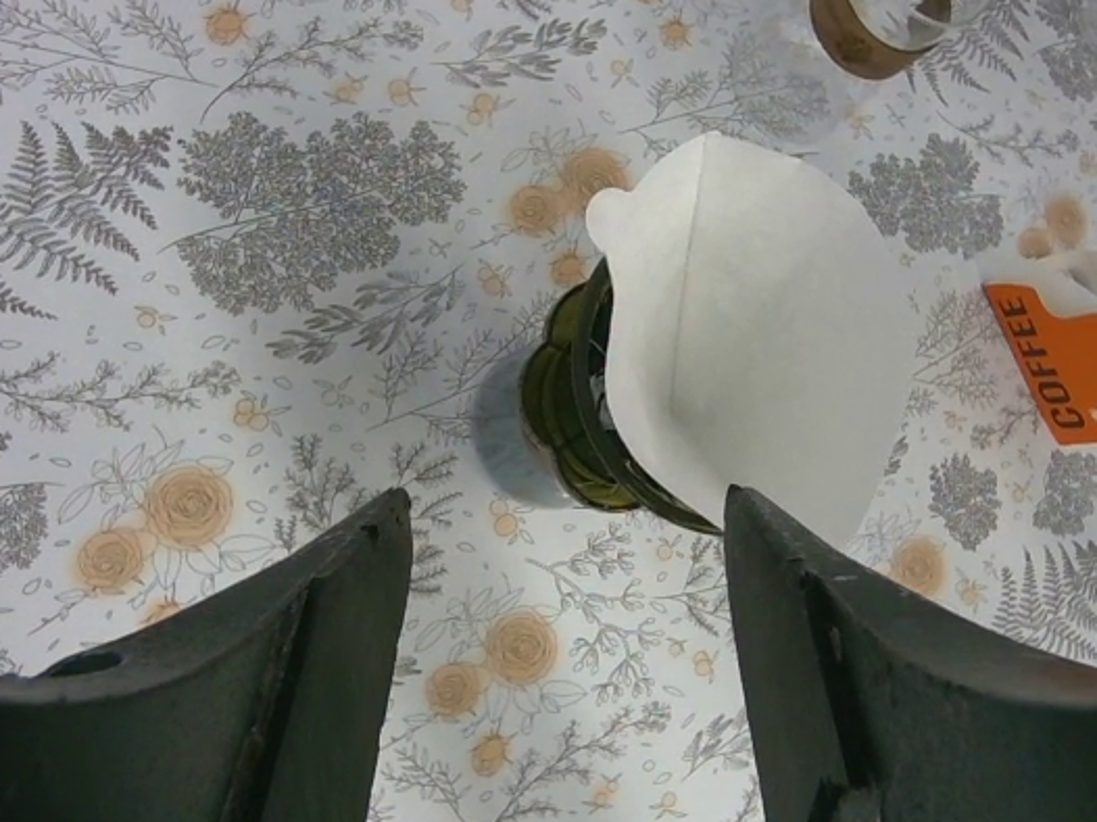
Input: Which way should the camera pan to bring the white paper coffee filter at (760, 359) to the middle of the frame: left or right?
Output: right
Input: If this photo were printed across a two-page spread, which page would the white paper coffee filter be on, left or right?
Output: right
